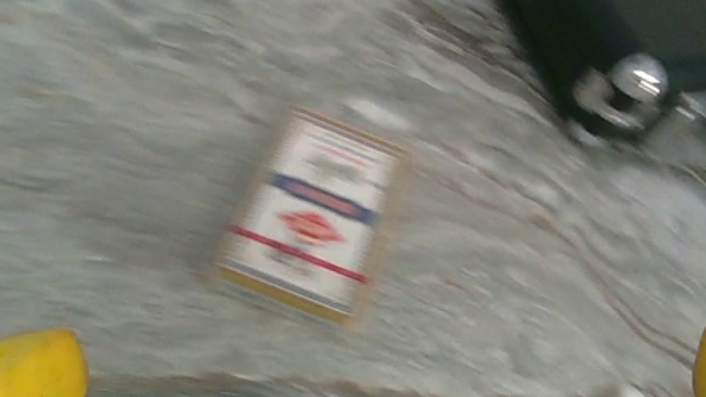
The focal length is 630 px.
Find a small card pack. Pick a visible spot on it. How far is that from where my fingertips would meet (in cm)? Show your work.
Where the fingertips would meet: pixel (386, 362), depth ≈ 9.3 cm
Small card pack: pixel (303, 238), depth ≈ 25.1 cm
Ahead = object depth - fingertip depth = 25.1 - 9.3 = 15.8 cm
Right of the fingertips ≈ -3.1 cm
Down from the fingertips ≈ 0.9 cm
Total distance = √(ahead² + right² + down²) = √(15.8² + (-3.1)² + 0.9²) = 16.1 cm
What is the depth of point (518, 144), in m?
0.34
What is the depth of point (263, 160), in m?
0.29
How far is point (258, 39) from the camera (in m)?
0.33
